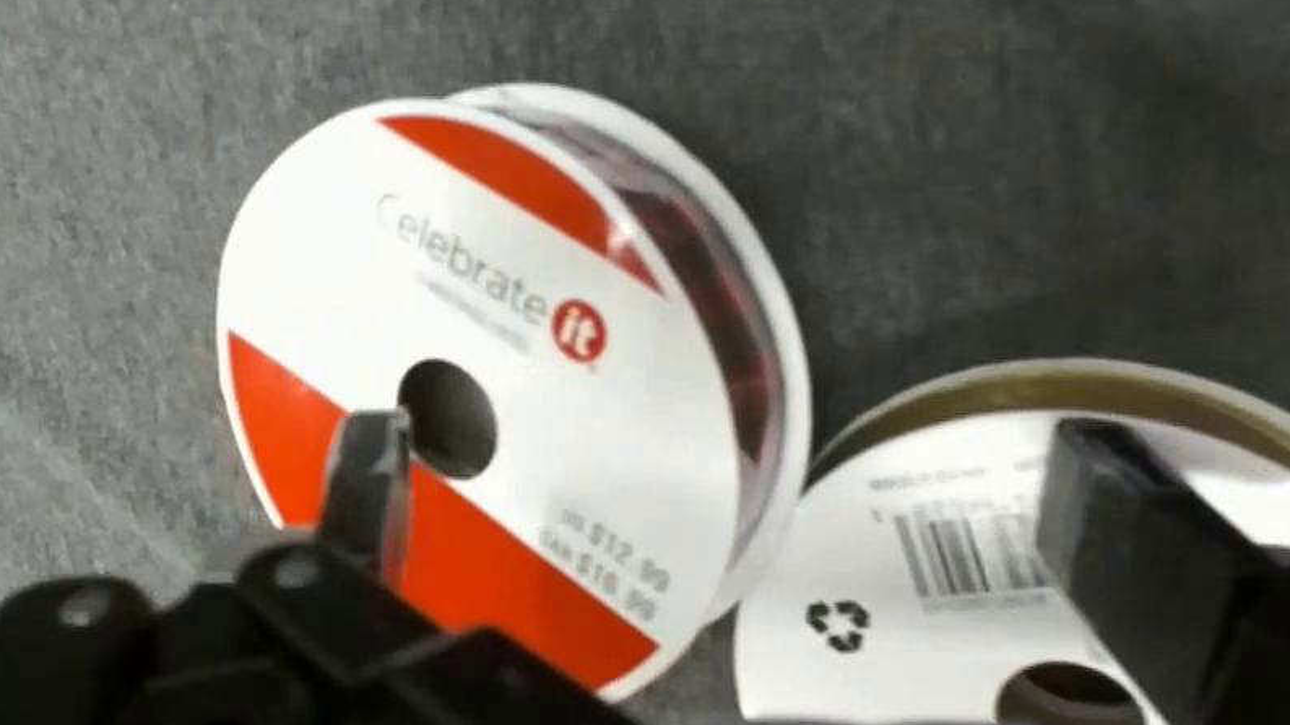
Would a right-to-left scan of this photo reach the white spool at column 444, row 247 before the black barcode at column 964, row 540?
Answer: no
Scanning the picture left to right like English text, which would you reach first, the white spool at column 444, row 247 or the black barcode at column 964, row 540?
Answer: the white spool
